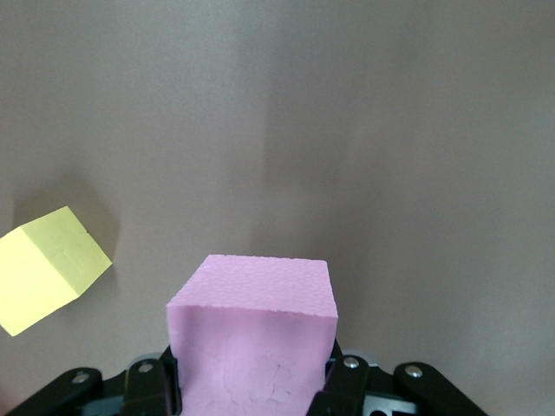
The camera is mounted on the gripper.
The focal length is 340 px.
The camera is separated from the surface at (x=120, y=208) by 0.284 meters.
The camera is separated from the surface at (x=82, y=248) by 0.270 meters.
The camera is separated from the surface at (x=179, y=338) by 0.118 meters.
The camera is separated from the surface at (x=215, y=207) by 0.289 meters.
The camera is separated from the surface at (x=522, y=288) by 0.332 meters.
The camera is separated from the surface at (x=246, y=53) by 0.260 meters.
